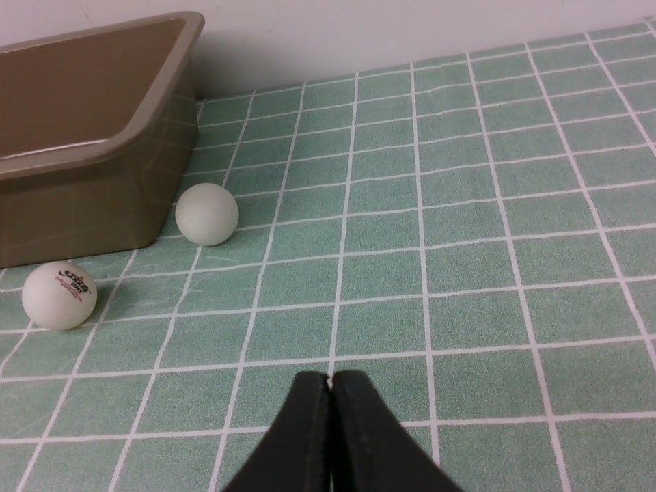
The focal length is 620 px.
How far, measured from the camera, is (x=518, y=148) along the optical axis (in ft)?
1.356

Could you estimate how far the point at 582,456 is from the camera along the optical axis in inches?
9.43

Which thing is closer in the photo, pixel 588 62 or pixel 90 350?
pixel 90 350

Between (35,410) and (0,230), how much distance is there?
0.135 metres

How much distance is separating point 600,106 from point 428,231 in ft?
0.553

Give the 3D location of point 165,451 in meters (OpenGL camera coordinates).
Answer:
(-0.074, -0.094, -0.279)

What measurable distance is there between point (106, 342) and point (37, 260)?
0.113 meters

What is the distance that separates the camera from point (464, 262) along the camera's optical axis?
0.339 metres

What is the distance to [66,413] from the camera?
310 millimetres

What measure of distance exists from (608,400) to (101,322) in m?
0.269

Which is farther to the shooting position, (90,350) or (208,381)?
(90,350)

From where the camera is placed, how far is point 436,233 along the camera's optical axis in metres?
0.362

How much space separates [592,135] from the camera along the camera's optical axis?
407 millimetres

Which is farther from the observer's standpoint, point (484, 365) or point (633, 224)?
point (633, 224)

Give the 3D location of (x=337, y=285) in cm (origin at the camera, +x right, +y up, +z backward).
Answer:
(0.5, -2.2, -34.4)

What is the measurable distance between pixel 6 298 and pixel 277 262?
183 millimetres

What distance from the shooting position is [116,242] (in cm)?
40.5

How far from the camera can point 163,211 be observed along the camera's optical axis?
0.424 m

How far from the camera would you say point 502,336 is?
293 millimetres

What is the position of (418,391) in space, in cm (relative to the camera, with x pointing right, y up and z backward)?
(4.0, -6.5, -27.8)

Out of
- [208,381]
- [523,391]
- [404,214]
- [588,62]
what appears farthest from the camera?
[588,62]

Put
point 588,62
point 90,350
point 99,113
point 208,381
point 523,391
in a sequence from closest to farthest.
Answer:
point 523,391, point 208,381, point 90,350, point 588,62, point 99,113
